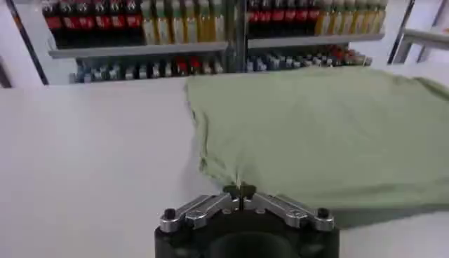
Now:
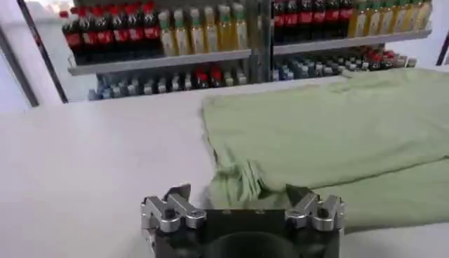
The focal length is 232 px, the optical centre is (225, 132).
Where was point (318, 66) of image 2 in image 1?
[288, 60]
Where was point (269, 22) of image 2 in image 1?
[244, 17]
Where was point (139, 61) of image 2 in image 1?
[121, 48]
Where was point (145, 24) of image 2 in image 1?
[127, 12]
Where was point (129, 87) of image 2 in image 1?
[111, 73]
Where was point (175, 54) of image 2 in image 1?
[156, 43]
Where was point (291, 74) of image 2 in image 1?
[264, 66]
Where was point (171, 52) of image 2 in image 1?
[152, 41]
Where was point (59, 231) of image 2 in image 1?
[80, 171]
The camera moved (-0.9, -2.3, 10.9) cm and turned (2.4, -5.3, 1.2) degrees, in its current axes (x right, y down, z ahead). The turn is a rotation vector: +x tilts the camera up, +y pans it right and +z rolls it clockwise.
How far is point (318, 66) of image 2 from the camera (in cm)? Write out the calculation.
Same point in image 1: (288, 60)
Lens distortion: small
Without the rotation = (288, 60) rotated by (-2.4, 5.3, -1.2) degrees = (309, 67)
Shift in x = 309 - 318 = -9 px, too small to triangulate
Estimated depth ≈ 127.0 cm
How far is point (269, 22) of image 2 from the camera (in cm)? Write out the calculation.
Same point in image 1: (244, 17)
Lens distortion: small
Without the rotation = (244, 17) rotated by (-2.4, 5.3, -1.2) degrees = (263, 27)
Shift in x = 263 - 269 = -6 px, too small to triangulate
Estimated depth ≈ 101.0 cm
